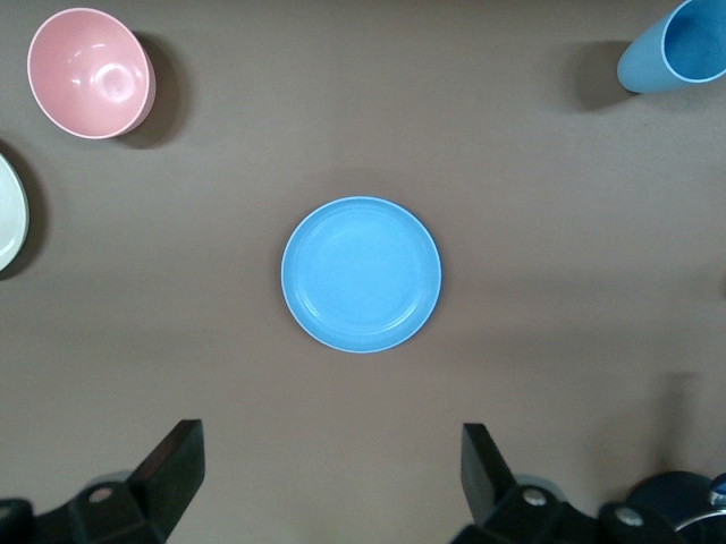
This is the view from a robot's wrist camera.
the blue plate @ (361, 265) side-to-side offset from the gripper axis	0.009 metres to the right
gripper approach offset of the blue plate	0.403 metres
